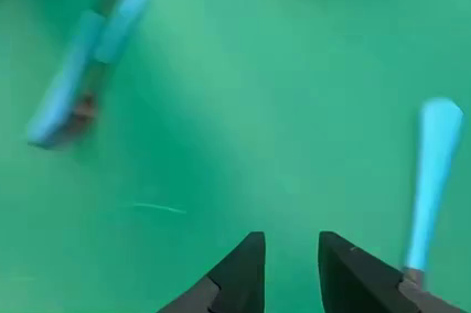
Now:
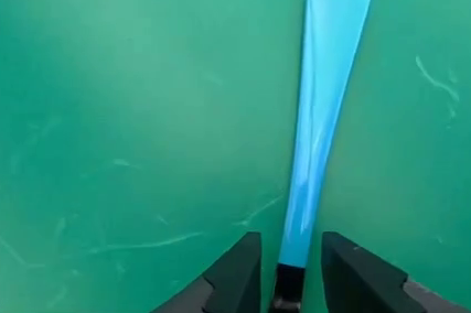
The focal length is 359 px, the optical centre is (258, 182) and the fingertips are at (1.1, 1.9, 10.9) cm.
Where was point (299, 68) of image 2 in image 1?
[414, 157]
